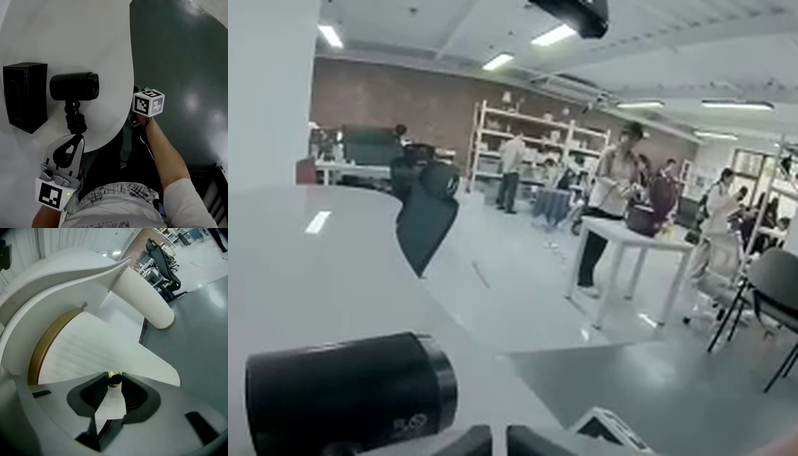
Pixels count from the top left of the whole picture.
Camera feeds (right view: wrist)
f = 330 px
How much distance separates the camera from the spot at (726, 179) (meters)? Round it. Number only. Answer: 3.32
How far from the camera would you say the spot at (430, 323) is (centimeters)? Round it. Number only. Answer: 34
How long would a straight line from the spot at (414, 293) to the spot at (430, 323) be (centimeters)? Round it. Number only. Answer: 7
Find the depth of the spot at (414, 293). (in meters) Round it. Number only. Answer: 0.40
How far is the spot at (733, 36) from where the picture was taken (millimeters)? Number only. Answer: 2574
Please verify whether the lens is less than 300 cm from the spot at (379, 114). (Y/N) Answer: N.
